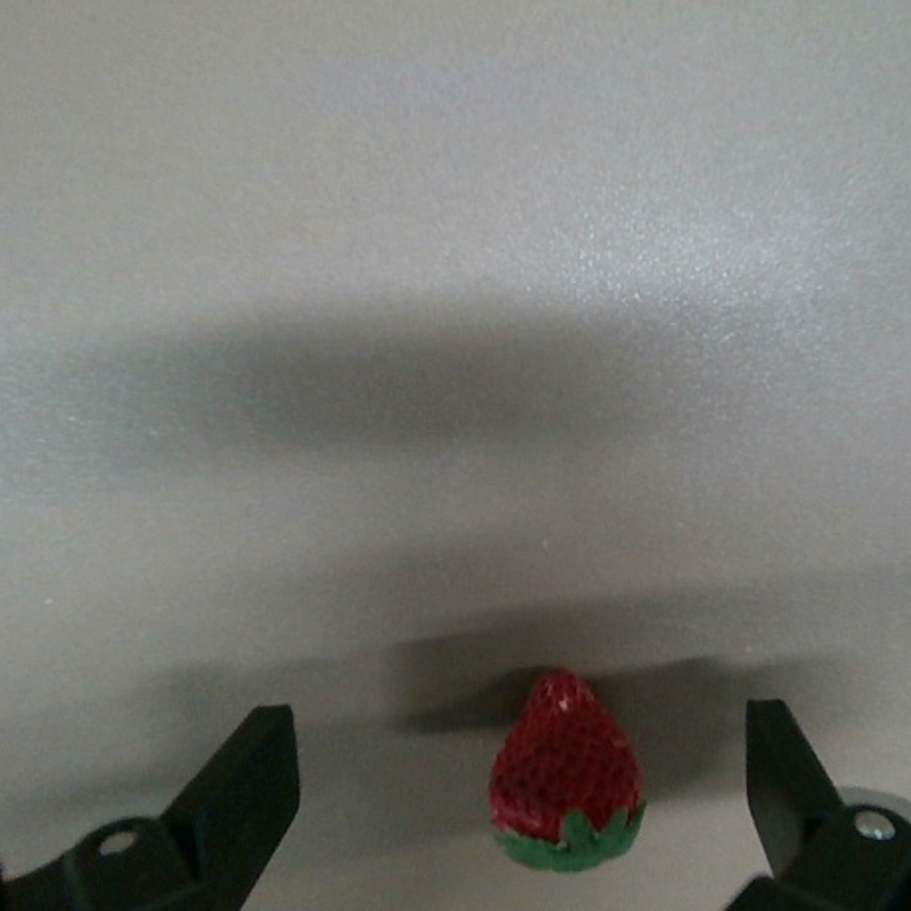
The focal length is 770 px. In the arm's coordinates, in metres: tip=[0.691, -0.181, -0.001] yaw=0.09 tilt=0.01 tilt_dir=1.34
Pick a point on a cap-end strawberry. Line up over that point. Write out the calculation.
Cap-end strawberry: pixel (583, 846)
Where the gripper would land: (522, 717)
Gap right in the picture ~ 0.012 m
Gap up in the picture ~ -0.016 m
Picture right, in the arm's axes = (cos(yaw), sin(yaw)) = (cos(0.09), sin(0.09)) = (0.996, 0.090)
Picture up, in the arm's axes = (-sin(yaw), cos(yaw)) = (-0.090, 0.996)
Move = gap right * picture right + gap up * picture up = 0.012 * (0.996, 0.090) + (-0.016) * (-0.090, 0.996) = (0.013, -0.015) m
Target = tip + move = (0.691, -0.181) + (0.013, -0.015) = (0.704, -0.196) m
Distance to move = sqrt(0.013**2 + (-0.015)**2) = 0.01985 m
Lined up to begin with (within 0.02 m)? 0.01985 < 0.02, so yes
